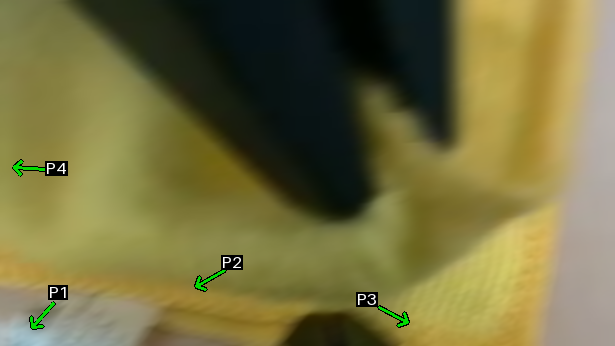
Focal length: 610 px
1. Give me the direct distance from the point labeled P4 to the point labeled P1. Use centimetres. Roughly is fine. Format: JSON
{"answer_cm": 3}
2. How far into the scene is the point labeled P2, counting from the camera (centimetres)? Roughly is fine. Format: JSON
{"answer_cm": 11}
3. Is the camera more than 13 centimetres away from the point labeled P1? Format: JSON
{"answer": false}
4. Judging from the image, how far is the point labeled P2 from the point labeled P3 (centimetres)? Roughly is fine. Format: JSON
{"answer_cm": 4}
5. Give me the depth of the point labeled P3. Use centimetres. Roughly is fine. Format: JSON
{"answer_cm": 11}
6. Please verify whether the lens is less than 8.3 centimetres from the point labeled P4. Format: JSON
{"answer": false}
